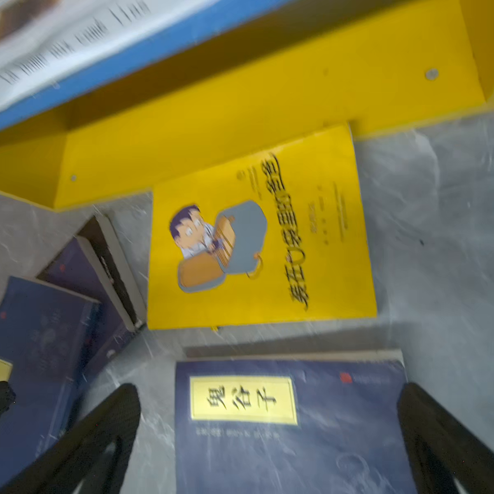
> I need the distance between the fingertips and the navy book at (292, 427). Give it in inches. Write numbers in words.
five inches
